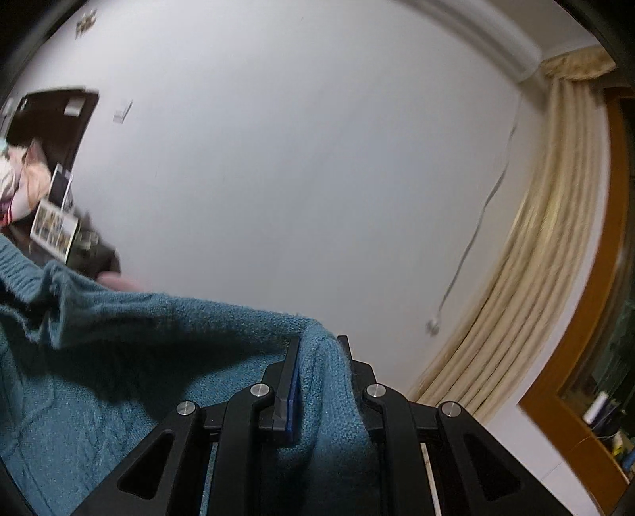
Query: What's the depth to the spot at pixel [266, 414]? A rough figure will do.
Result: About 69 mm.
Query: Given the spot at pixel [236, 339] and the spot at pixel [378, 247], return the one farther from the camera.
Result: The spot at pixel [378, 247].
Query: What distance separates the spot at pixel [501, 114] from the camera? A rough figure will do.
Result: About 646 mm.
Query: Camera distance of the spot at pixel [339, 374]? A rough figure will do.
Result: About 84 mm.
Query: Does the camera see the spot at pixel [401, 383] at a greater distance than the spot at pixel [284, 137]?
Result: Yes.
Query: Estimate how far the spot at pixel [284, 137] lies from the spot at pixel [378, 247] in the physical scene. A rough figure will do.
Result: About 467 mm.
